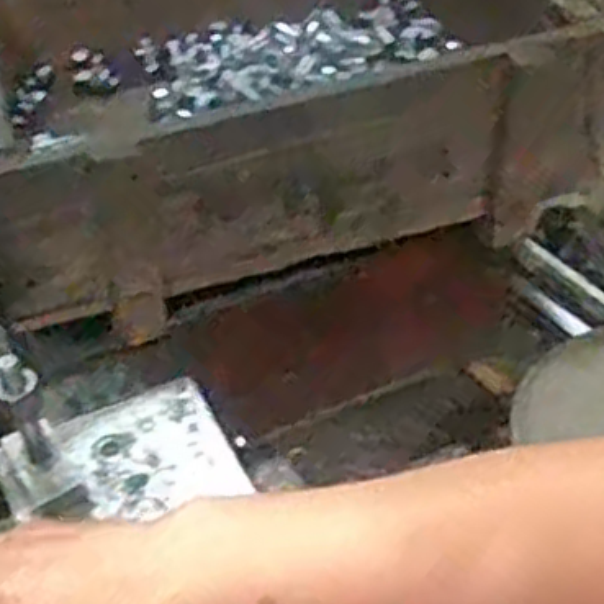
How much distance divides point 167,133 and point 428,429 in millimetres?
342

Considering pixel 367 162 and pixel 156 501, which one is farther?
pixel 367 162

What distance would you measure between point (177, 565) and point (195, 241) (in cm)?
29.8

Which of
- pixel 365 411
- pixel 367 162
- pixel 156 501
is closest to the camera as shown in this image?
pixel 156 501

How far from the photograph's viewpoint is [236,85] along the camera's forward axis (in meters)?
0.727

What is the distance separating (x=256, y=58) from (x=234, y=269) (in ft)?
0.606

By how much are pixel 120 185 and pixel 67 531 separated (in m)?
0.259

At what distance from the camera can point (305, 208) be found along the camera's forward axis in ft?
2.097

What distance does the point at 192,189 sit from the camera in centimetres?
61.3

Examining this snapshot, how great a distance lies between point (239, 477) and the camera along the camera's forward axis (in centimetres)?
52.8

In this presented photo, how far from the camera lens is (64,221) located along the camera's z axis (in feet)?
1.990

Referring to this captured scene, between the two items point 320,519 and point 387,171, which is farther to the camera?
point 387,171

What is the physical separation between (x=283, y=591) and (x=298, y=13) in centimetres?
63.3

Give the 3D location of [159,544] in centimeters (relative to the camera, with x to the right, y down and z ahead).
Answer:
(-5.1, 8.6, 37.3)

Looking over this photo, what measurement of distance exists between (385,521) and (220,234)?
320 mm

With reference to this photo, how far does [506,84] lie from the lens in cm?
61.0

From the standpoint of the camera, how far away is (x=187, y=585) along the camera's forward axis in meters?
0.360

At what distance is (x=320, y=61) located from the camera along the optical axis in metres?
0.769

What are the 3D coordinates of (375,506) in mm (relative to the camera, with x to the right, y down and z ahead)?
(24, 68, 351)

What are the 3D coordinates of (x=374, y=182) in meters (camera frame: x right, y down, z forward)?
(0.043, -0.072, 0.635)

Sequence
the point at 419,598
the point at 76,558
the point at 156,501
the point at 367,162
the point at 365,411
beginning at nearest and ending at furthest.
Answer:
the point at 419,598
the point at 76,558
the point at 156,501
the point at 367,162
the point at 365,411

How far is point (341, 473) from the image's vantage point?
2.566 feet
